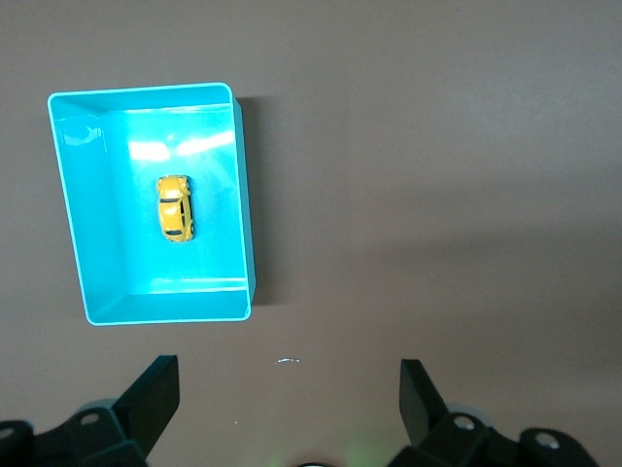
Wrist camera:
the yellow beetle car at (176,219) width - 5 cm.
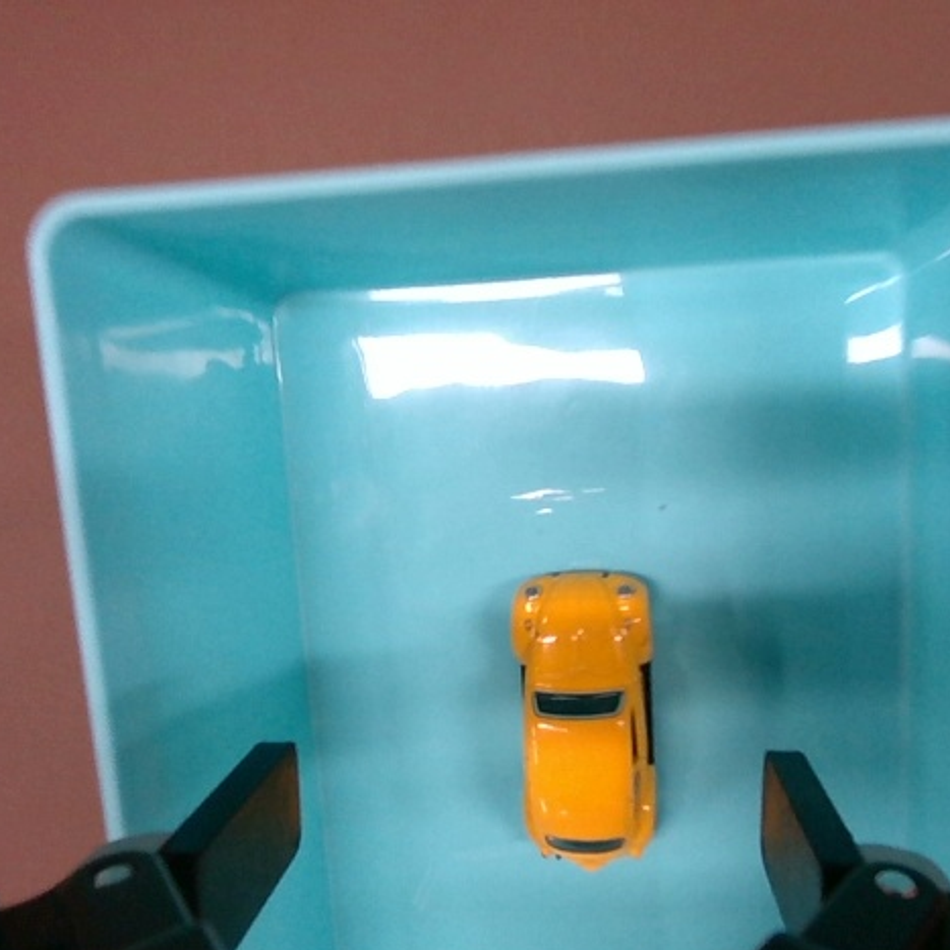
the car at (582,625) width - 4 cm.
